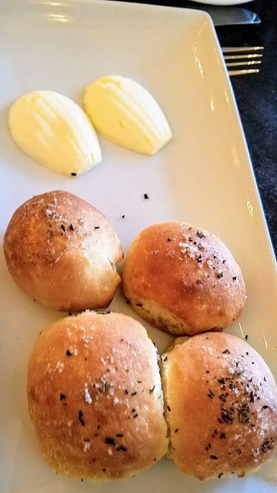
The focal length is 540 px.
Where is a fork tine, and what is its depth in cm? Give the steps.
Position in the image: (241, 49)
Edge pixels: (221, 49), (263, 48)
Apparent span = √((263 - 221)² + (49 - 48)²) = 42 px
Actual span ≈ 3.2 cm
Depth = focal length × actual span / apparent span = 540 × 3.2 / 42 = 41.1 cm
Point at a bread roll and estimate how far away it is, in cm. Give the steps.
Position in the image: (97, 398)
Edge pixels: (82, 315), (111, 478)
Apparent span = √((111 - 82)² + (478 - 315)²) = 166 px
Actual span ≈ 8.2 cm
Depth = focal length × actual span / apparent span = 540 × 8.2 / 166 = 26.7 cm
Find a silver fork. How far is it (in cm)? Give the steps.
Position in the image: (242, 59)
Edge pixels: (225, 60), (261, 57)
Apparent span = √((261 - 225)² + (60 - 57)²) = 36 px
Actual span ≈ 2.8 cm
Depth = focal length × actual span / apparent span = 540 × 2.8 / 36 = 42.0 cm
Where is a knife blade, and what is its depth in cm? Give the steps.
Position in the image: (228, 15)
Edge pixels: (190, 8), (260, 20)
Apparent span = √((260 - 190)² + (20 - 8)²) = 71 px
Actual span ≈ 5.5 cm
Depth = focal length × actual span / apparent span = 540 × 5.5 / 71 = 41.8 cm
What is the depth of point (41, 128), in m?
0.333
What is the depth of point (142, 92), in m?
0.359
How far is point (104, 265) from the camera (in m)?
0.299
